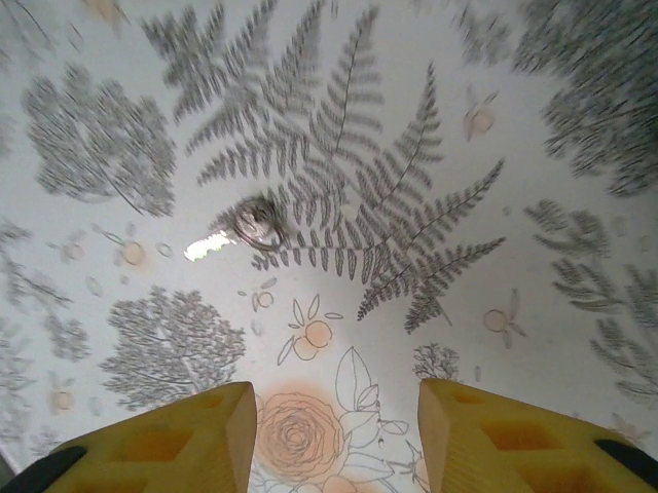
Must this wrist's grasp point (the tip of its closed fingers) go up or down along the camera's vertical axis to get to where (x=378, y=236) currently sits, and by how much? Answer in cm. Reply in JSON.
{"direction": "up", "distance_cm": 3.9}

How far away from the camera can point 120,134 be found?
158 millimetres

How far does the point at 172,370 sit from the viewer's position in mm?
163

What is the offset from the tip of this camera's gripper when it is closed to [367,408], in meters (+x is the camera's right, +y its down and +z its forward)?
(0.013, 0.028, 0.063)

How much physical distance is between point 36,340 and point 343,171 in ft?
0.49

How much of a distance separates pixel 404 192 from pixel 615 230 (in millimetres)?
77

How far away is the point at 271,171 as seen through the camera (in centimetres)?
15.3

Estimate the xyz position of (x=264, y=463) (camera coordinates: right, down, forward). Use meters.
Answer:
(-0.027, 0.089, 0.162)

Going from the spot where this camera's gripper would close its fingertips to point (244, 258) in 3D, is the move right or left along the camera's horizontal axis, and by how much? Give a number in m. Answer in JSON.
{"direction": "left", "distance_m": 0.035}

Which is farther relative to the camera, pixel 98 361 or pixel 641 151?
pixel 98 361

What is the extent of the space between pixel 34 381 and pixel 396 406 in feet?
0.50

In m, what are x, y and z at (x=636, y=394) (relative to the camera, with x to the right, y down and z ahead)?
(0.112, 0.055, 0.146)

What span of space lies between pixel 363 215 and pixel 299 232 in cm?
2.5

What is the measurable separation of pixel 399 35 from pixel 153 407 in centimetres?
17.5

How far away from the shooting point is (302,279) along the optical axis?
0.15 metres

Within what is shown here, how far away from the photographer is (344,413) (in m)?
0.16

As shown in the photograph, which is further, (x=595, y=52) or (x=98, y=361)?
(x=98, y=361)

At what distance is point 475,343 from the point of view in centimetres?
15.1

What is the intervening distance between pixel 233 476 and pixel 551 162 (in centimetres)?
14.0

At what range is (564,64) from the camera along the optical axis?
0.14 meters

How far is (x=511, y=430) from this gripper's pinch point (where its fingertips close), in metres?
0.04

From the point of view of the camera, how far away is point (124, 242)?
0.16 meters

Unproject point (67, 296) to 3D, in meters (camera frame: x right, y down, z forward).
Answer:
(-0.110, 0.021, 0.166)

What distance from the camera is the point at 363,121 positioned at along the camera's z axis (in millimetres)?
149
